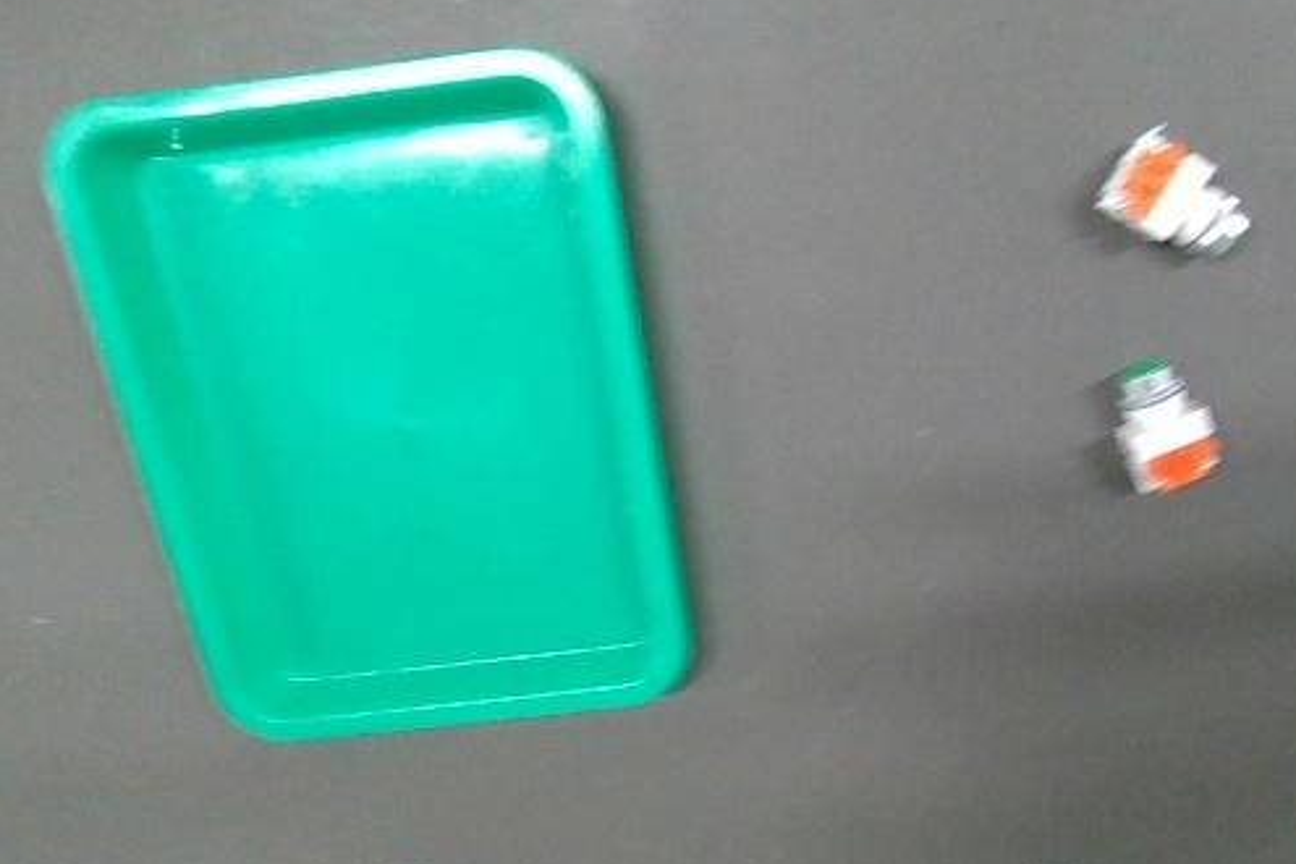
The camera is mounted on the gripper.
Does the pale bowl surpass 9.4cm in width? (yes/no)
This image doesn't seem to have a pale bowl in it.
Tell me the distance from the camera to the green-tipped buttons.
Around 51.0cm.
Point to the green tray.
(373, 391)
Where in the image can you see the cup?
I don't see any cup in this image.
